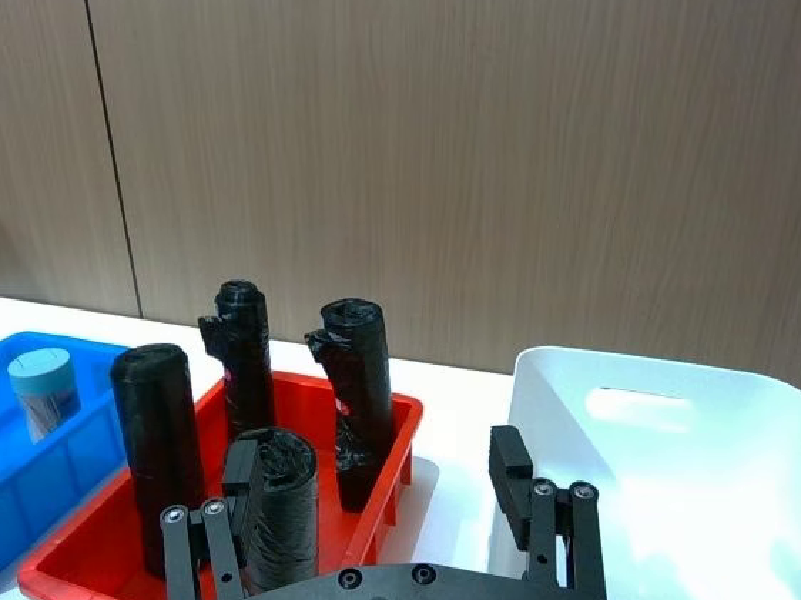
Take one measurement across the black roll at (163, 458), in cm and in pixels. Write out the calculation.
True span: about 4.2 cm
Endpoints: (128, 465), (198, 453)
Span in pixels = sqrt((198 - 128)^2 + (465 - 453)^2) = 71 px
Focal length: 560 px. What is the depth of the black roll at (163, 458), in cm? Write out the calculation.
Distance = focal length * true span / span in pixels = 560 * 4.2 / 71 = 33.1 cm
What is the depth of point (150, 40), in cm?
61.3
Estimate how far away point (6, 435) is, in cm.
52.4
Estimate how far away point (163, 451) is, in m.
0.341
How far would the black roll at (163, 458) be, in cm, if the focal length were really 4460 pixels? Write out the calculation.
Distance = focal length * true span / span in pixels = 4460 * 4.2 / 71 = 263.8 cm
